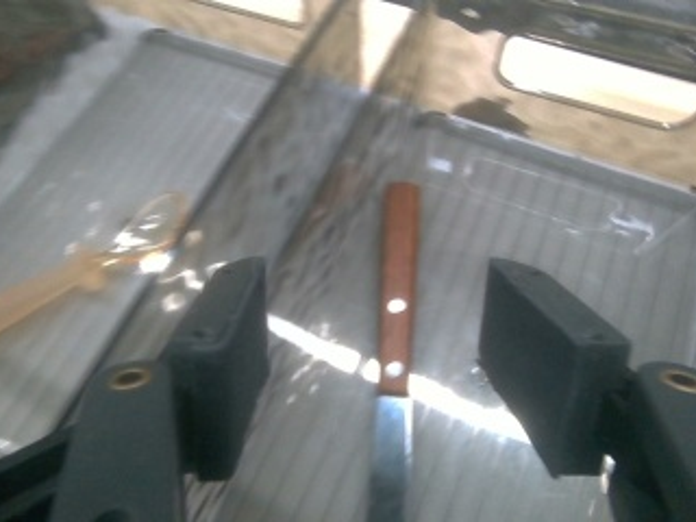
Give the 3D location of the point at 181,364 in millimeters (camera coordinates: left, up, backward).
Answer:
(25, -15, -69)

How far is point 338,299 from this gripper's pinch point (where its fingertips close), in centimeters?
10.3

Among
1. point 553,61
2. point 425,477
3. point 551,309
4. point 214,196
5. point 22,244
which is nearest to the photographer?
point 551,309

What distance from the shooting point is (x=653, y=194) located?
0.766ft

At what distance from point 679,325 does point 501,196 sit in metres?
0.094

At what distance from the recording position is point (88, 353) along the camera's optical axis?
210 mm

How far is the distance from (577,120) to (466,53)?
0.062 meters

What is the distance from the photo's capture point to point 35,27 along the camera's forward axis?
249 millimetres

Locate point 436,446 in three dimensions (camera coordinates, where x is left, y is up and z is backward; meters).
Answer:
(-0.035, -0.074, -0.189)

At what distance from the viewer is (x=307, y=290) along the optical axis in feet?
0.647

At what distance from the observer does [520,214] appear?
23.3cm

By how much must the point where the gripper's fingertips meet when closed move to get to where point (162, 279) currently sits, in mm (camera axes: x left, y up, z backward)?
(63, 1, -32)

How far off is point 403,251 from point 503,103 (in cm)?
9.5

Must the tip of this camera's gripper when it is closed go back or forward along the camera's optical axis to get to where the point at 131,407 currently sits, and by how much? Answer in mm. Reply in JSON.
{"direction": "back", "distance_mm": 52}

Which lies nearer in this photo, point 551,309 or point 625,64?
point 551,309

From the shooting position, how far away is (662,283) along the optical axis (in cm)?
21.6

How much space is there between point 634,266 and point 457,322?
3.42 inches

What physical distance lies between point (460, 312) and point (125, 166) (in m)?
0.191

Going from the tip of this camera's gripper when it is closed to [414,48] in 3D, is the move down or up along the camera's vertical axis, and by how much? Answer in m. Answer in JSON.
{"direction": "up", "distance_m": 0.099}

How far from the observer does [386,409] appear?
0.189 meters

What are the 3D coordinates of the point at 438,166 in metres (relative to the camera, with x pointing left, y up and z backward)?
(-0.046, 0.049, -0.246)

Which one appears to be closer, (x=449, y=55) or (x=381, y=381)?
(x=381, y=381)

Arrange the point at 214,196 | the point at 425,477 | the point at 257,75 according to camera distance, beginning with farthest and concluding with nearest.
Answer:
1. the point at 257,75
2. the point at 425,477
3. the point at 214,196

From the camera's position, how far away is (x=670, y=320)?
0.208 metres

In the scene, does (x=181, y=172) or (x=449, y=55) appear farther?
(x=181, y=172)

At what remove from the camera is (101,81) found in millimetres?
280

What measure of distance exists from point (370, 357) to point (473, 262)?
0.218ft
